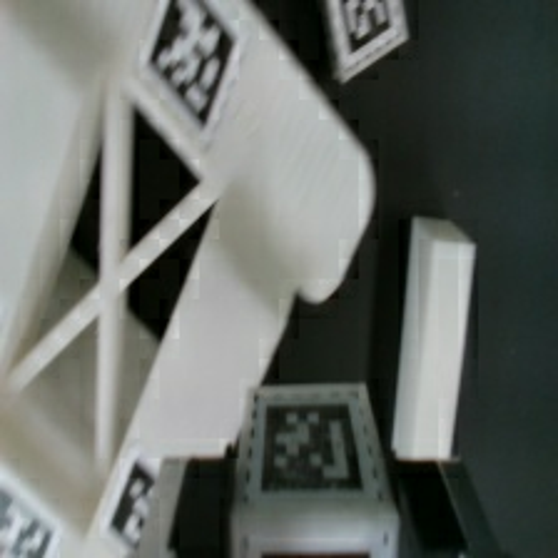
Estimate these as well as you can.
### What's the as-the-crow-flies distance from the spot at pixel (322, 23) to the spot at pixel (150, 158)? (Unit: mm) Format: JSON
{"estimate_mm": 101}

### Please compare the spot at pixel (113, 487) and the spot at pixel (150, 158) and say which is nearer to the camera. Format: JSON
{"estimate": "spot at pixel (113, 487)"}

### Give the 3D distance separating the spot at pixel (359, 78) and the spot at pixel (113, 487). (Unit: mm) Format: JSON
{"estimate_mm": 160}

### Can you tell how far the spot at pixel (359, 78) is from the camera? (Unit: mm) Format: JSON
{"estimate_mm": 212}

